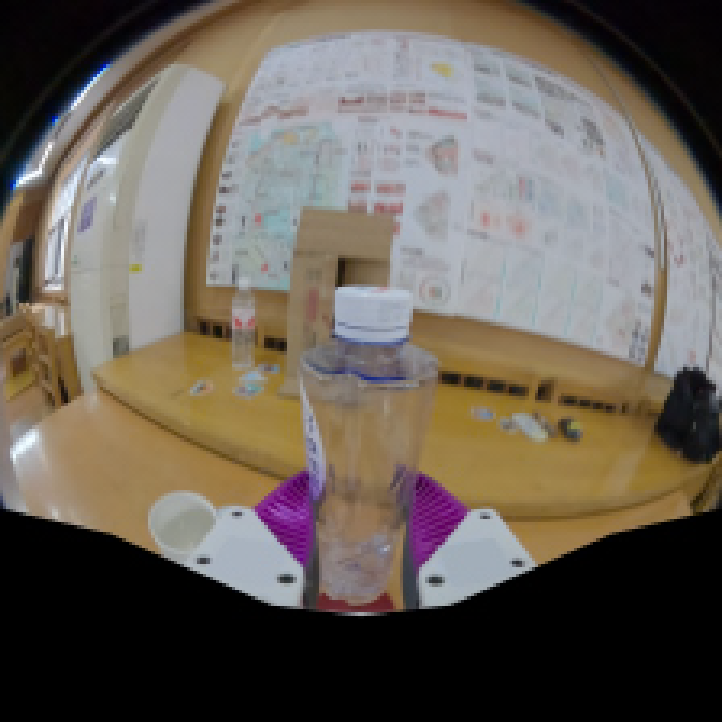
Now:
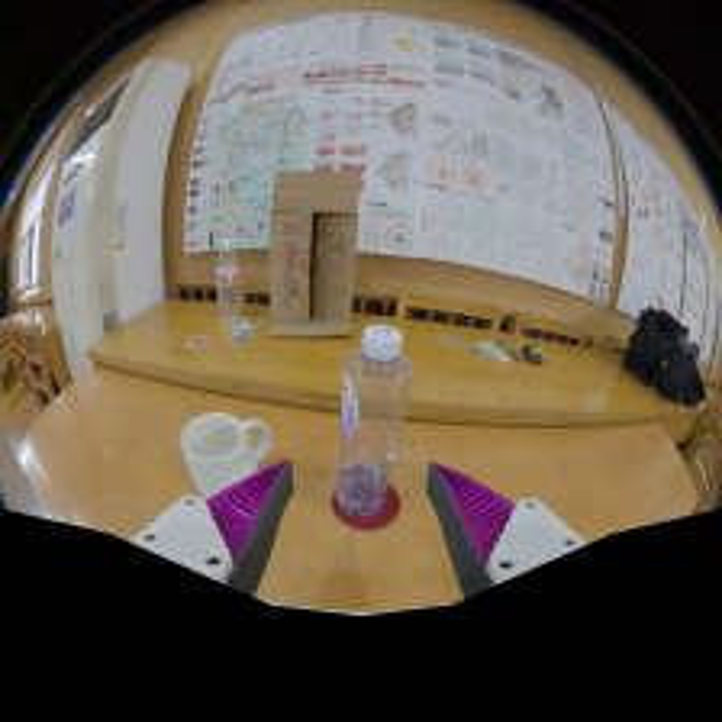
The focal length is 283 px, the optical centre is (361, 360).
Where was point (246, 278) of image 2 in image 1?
[267, 321]
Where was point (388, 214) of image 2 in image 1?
[424, 263]
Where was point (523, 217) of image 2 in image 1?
[568, 271]
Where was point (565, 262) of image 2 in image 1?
[608, 321]
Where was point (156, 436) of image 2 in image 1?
[142, 487]
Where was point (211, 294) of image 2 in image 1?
[228, 334]
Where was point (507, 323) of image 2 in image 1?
[544, 391]
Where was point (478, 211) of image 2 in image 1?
[522, 263]
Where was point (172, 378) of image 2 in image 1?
[169, 425]
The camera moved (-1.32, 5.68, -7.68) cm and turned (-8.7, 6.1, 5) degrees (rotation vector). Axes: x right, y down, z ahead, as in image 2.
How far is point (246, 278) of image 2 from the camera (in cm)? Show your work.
Same point in image 1: (267, 321)
Lens distortion: too large to triangulate
Depth by eye ≈ 89.1 cm
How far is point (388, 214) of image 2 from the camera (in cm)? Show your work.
Same point in image 1: (424, 263)
Lens distortion: too large to triangulate
Depth by eye ≈ 76.7 cm
